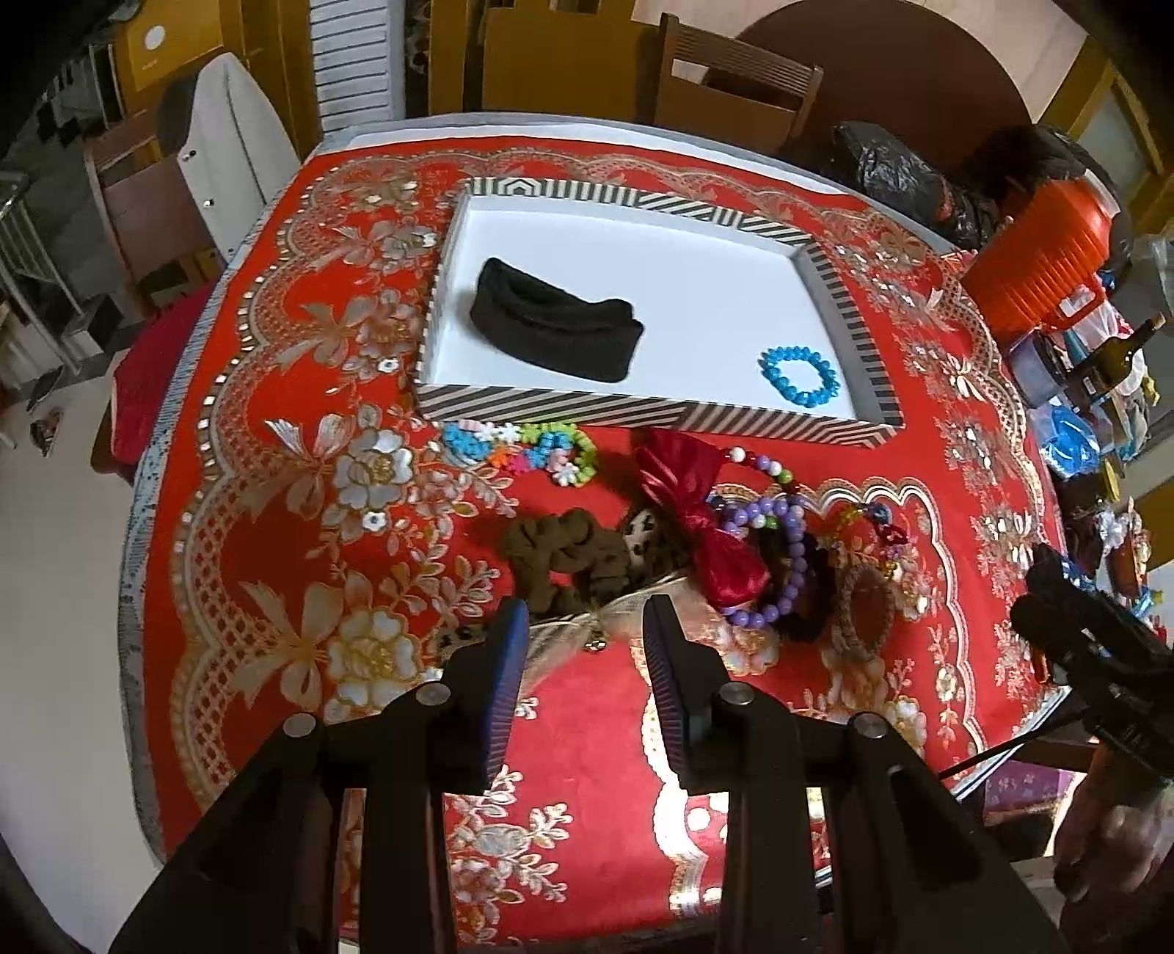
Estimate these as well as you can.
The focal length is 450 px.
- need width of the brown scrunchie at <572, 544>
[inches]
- Somewhere near 2.3 inches.
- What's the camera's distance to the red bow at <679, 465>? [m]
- The camera is 0.245 metres from the red bow at <679, 465>.
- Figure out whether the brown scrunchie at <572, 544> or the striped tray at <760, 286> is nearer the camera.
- That's the brown scrunchie.
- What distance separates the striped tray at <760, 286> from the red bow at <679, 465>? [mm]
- About 224 millimetres apart.
